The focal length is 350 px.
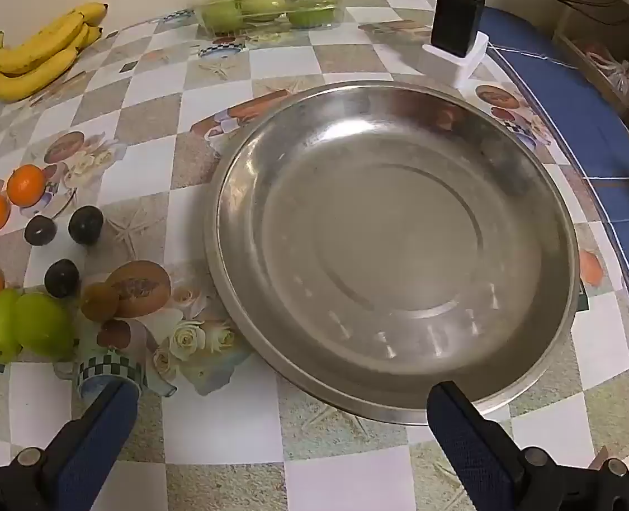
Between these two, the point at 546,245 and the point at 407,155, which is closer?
the point at 546,245

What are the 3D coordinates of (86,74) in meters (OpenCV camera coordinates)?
(-0.287, -0.248, 0.330)

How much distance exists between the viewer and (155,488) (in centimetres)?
14.1

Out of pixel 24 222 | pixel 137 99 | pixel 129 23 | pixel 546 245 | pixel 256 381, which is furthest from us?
pixel 129 23

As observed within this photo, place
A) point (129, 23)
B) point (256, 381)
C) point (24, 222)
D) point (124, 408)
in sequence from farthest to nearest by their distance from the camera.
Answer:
1. point (129, 23)
2. point (24, 222)
3. point (256, 381)
4. point (124, 408)

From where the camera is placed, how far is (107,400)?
0.252ft

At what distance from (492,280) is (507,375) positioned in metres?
0.07

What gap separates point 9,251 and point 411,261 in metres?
0.33

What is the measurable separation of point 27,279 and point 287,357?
8.74 inches

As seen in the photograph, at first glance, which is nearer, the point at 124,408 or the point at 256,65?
the point at 124,408

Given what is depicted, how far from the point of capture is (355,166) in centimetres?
23.9

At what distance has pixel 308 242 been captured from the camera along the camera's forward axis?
0.21 m

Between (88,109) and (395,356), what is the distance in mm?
376

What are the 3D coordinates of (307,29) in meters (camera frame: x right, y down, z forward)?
(-0.001, -0.265, 0.340)

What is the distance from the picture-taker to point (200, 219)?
221 millimetres

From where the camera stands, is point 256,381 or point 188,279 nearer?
point 256,381

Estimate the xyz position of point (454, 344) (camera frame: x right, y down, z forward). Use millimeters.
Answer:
(82, 49, 183)

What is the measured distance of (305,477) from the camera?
14.9 cm

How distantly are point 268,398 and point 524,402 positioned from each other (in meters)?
0.15

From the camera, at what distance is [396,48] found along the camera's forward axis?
32.4cm

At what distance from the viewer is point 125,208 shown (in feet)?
0.75

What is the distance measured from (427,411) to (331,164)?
0.18 m

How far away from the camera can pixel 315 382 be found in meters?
0.14
